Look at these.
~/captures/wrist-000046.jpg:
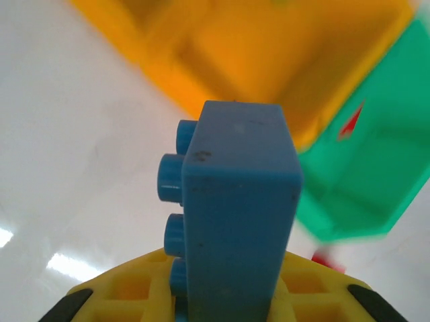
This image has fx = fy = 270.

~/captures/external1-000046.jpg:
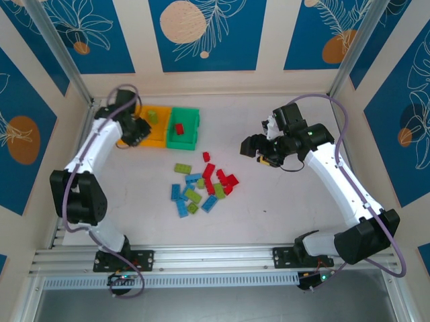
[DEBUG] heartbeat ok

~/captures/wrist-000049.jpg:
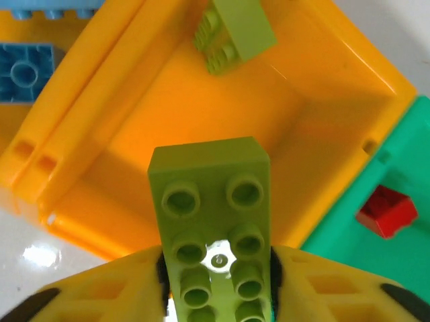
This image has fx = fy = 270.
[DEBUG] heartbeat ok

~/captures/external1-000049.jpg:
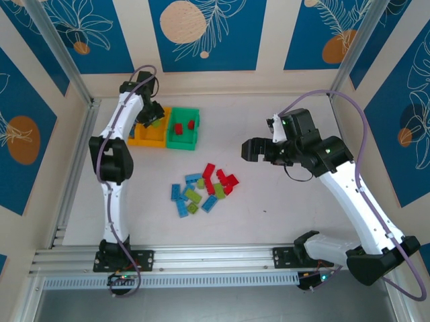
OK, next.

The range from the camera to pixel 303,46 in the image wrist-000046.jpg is 256 millimetres.
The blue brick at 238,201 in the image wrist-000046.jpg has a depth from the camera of 45 millimetres.
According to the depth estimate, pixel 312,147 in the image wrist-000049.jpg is 156 millimetres from the camera.
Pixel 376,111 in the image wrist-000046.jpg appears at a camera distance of 294 millimetres.
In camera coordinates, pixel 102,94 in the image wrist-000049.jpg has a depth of 100 millimetres.
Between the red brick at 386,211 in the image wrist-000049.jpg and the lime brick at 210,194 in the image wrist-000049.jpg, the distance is 175 millimetres.
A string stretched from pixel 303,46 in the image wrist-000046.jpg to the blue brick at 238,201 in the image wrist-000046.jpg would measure 256 millimetres.
